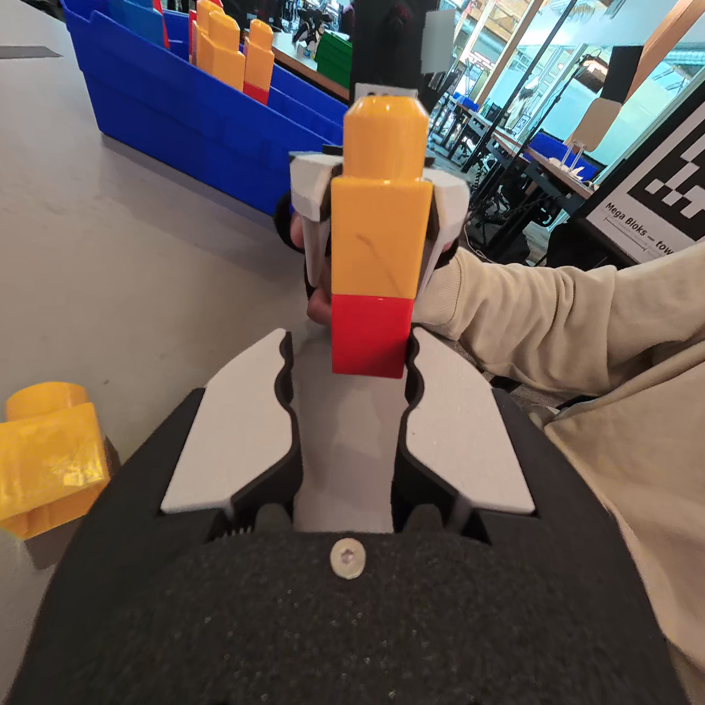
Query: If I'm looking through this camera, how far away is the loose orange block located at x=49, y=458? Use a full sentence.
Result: The z-distance from the camera to the loose orange block located at x=49, y=458 is 11.5 centimeters.
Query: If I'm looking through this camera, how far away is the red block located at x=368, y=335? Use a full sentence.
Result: The z-distance from the camera to the red block located at x=368, y=335 is 12.2 centimeters.
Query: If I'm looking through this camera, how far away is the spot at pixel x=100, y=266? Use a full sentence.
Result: The z-distance from the camera to the spot at pixel x=100, y=266 is 21.5 centimeters.
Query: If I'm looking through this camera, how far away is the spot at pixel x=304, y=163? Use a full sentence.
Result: The z-distance from the camera to the spot at pixel x=304, y=163 is 11.9 centimeters.
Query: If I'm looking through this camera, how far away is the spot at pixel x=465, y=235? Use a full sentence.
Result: The z-distance from the camera to the spot at pixel x=465, y=235 is 300.3 centimeters.
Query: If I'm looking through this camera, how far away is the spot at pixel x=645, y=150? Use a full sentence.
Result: The z-distance from the camera to the spot at pixel x=645, y=150 is 54.6 centimeters.
